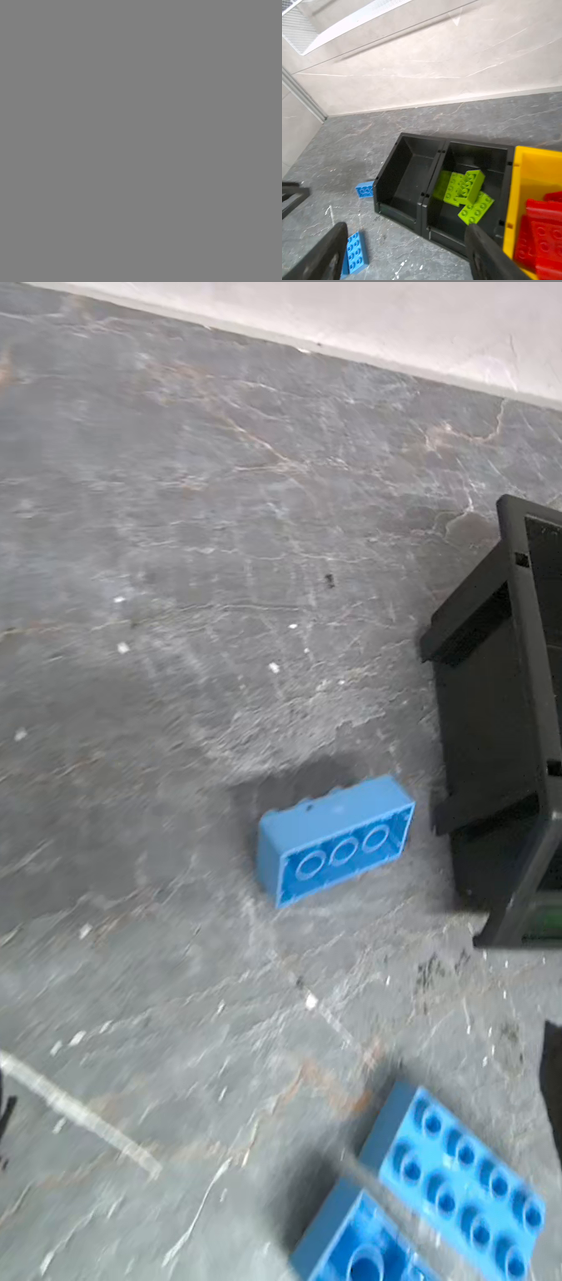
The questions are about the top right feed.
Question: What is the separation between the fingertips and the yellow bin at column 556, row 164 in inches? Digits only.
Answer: 10.6

